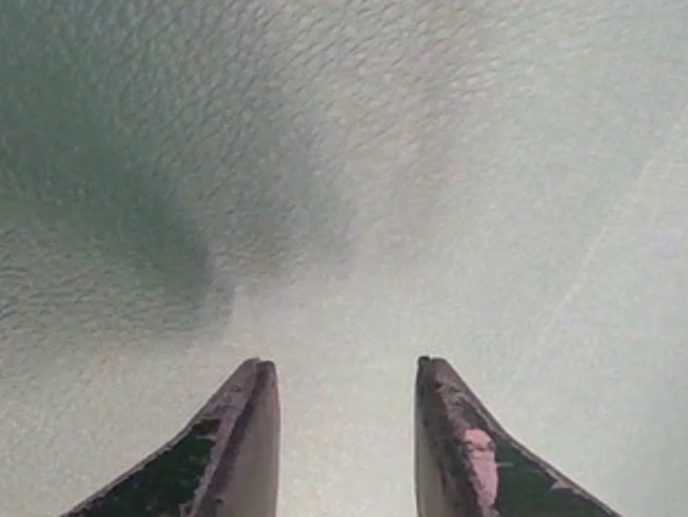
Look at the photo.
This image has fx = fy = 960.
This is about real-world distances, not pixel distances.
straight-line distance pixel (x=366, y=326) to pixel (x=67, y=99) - 7.2 centimetres
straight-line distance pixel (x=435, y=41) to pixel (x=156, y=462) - 7.5 centimetres
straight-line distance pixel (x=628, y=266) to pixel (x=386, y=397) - 5.8 centimetres
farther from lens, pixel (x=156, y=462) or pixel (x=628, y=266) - Pixel (x=628, y=266)
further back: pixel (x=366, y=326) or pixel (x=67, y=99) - Pixel (x=366, y=326)
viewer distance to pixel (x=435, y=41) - 14.3 centimetres
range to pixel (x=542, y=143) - 16.6 centimetres
